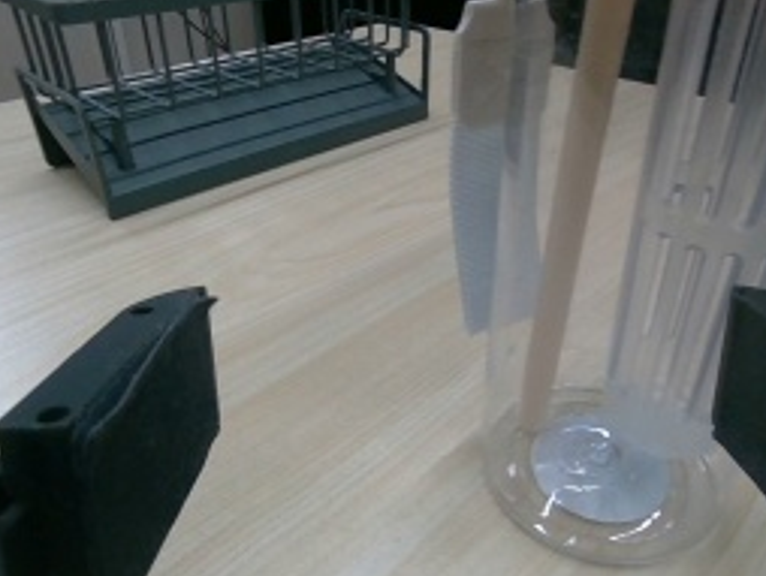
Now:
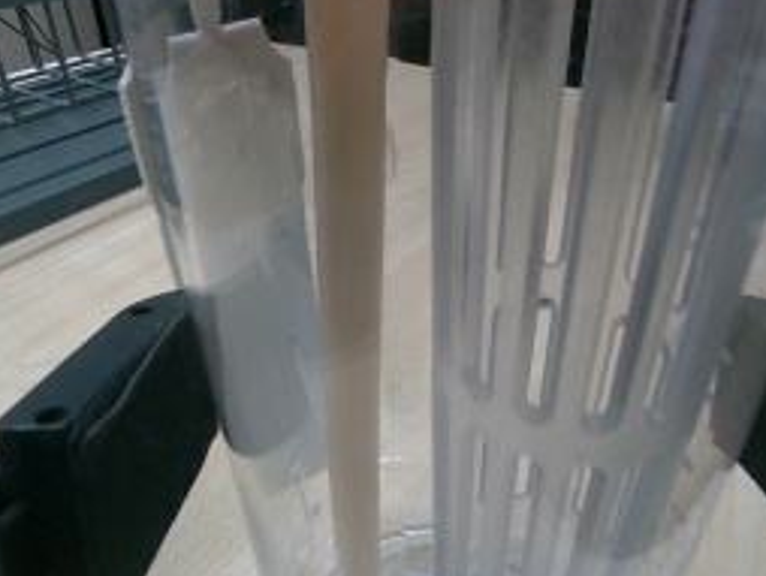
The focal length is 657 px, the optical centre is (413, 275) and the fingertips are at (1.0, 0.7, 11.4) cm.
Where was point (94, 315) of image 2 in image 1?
[315, 234]
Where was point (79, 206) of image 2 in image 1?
[294, 157]
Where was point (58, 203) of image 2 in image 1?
[280, 153]
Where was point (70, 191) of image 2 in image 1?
[291, 144]
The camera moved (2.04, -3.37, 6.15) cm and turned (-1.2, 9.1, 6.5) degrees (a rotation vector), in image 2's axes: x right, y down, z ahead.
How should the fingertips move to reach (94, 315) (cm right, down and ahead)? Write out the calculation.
Same point in image 1: (315, 234)
Lens distortion: small
With the camera's turn undone = (315, 234) rotated by (1.2, -9.1, -6.5) degrees = (200, 236)
Shift in x = 200 - 94 = 106 px
Pixels from centre = 200 - 413 = -213 px
Depth = (focal length · move right - pixels from centre · move ahead) / shift = (657 · 2.04 - (-213) · 6.15) / 106 = (1340.28 - (-1309.95)) / 106 = 2650.23 / 106 = 25.0 cm
Right of the camera = (x - centre x) · depth / focal length = (94 - 413) · 25.0 / 657 = -12.1 cm
Down from the camera = (y - centre y) · depth / focal length = (315 - 275) · 25.0 / 657 = 1.5 cm
Offset = (right, down, depth) - fingertips = (-12.1, 1.5, 25.0) - (1.0, 0.7, 11.4) = (-13.1, 0.8, 13.6) cm
Is that point where the fingertips would close? no
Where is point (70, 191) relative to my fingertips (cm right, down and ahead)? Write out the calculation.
Same point in image 1: (291, 144)
Lens distortion: small
With the camera's turn undone = (291, 144) rotated by (1.2, -9.1, -6.5) degrees = (162, 145)
Shift in x = 162 - 70 = 92 px
Pixels from centre = 162 - 413 = -251 px
Depth = (focal length · move right - pixels from centre · move ahead) / shift = (657 · 2.04 - (-251) · 6.15) / 92 = (1340.28 - (-1543.65)) / 92 = 2883.93 / 92 = 31.3 cm
Right of the camera ≈ -16.5 cm
Down from the camera ≈ -4.0 cm
Offset = (right, down, depth) - fingertips = (-16.5, -4.0, 31.3) - (1.0, 0.7, 11.4) = (-17.5, -4.7, 19.9) cm
Is that point where the fingertips would close? no
